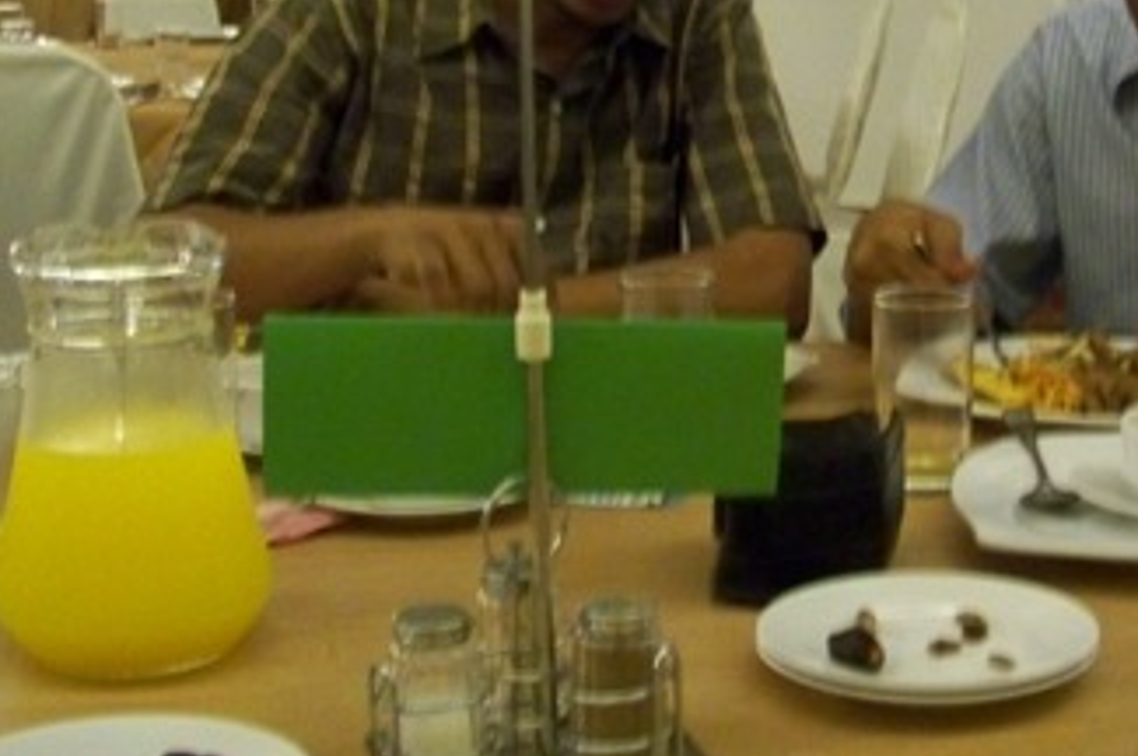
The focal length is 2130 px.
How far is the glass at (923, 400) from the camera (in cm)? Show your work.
Edges: (919, 285), (919, 491)
True size: about 13.7 cm
Size in pixels = 491 - 285 = 206 px
Distance = focal length * true size / size in pixels = 2130 * 13.7 / 206 = 141.7 cm
